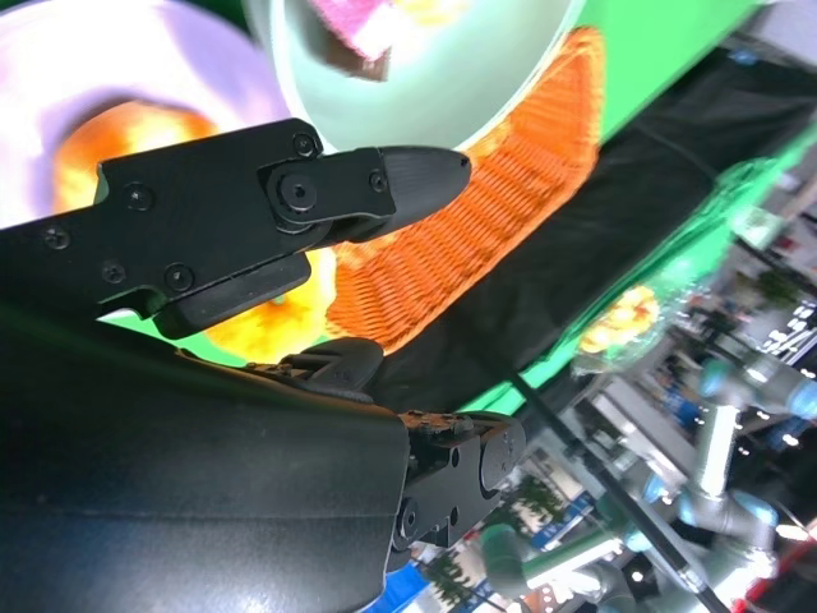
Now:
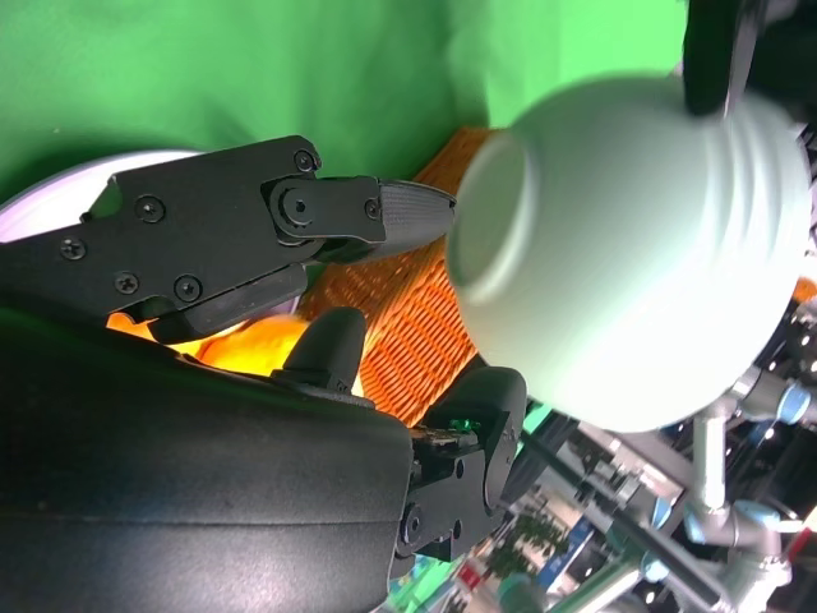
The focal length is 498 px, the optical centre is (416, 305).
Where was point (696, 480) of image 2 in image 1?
[696, 465]
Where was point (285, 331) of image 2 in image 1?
hidden
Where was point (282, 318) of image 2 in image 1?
hidden
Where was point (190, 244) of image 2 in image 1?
on the gripper
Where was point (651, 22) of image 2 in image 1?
out of view
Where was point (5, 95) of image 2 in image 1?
out of view
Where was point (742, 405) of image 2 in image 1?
[756, 396]
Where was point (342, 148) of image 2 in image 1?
hidden
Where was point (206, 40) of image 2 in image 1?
out of view
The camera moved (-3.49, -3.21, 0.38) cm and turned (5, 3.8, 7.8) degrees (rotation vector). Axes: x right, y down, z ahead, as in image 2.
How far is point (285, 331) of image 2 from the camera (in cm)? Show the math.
Match in image 1: hidden, so can't triangulate
Estimated depth: about 32.0 cm
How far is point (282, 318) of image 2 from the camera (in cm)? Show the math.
Match in image 1: hidden, so can't triangulate
Estimated depth: about 33.0 cm
